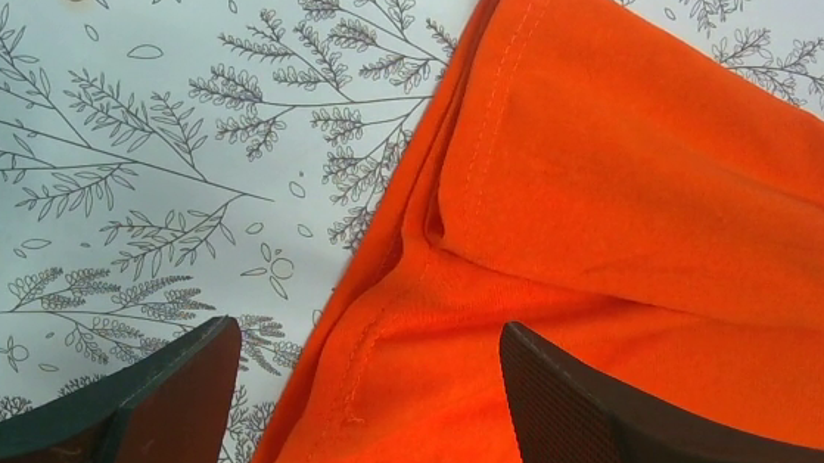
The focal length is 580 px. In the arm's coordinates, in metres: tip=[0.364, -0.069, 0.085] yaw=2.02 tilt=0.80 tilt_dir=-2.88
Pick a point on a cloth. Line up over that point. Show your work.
Cloth: pixel (596, 188)
Going straight down, the gripper lands at: (332, 293)
Offset right in the picture ≈ 0.100 m
Offset up in the picture ≈ 0.040 m
Picture right, in the arm's axes = (cos(yaw), sin(yaw)) = (cos(2.02), sin(2.02)) = (-0.434, 0.901)
Picture up, in the arm's axes = (-sin(yaw), cos(yaw)) = (-0.901, -0.434)
Move = offset right × picture right + offset up × picture up = 0.100 × (-0.434, 0.901) + 0.040 × (-0.901, -0.434) = (-0.079, 0.073) m
Goal = tip + move = (0.364, -0.069) + (-0.079, 0.073) = (0.285, 0.004) m
Distance to move = √((-0.079)² + 0.073²) = 0.108 m
Already lined up (within 0.02 m)? 0.108 ≥ 0.02, so no
